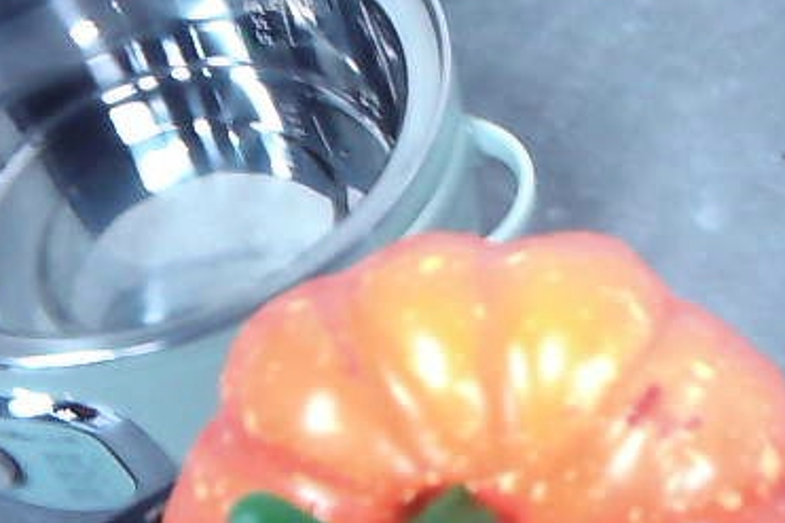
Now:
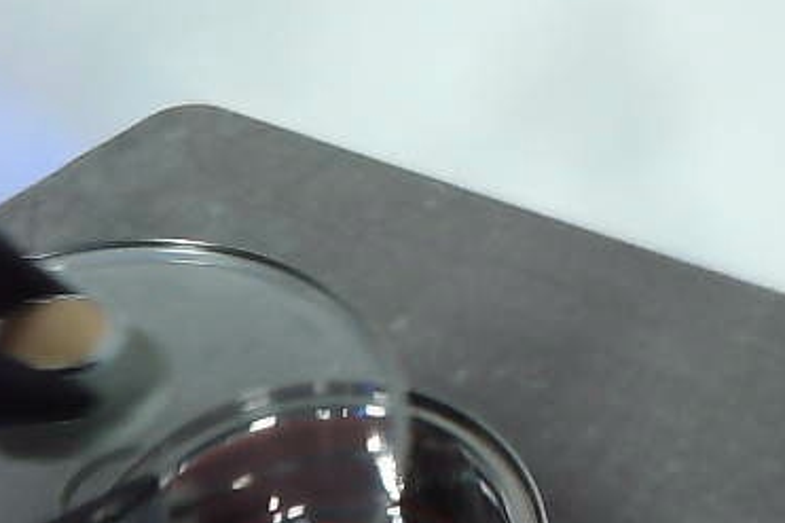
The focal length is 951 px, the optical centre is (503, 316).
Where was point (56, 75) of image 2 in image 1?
out of view
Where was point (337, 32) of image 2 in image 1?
out of view
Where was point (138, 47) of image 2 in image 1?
out of view
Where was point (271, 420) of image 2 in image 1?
out of view
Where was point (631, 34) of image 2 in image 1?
out of view
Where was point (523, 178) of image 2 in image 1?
out of view
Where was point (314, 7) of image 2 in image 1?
out of view
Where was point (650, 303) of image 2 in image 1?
out of view
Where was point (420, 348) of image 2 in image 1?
out of view
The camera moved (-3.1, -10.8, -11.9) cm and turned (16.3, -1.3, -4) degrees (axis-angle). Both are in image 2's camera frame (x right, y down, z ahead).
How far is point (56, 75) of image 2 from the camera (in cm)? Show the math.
Same point in image 1: out of view, so can't triangulate
Depth ≈ 115.1 cm
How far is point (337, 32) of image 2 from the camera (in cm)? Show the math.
Same point in image 1: out of view, so can't triangulate
Depth ≈ 91.4 cm
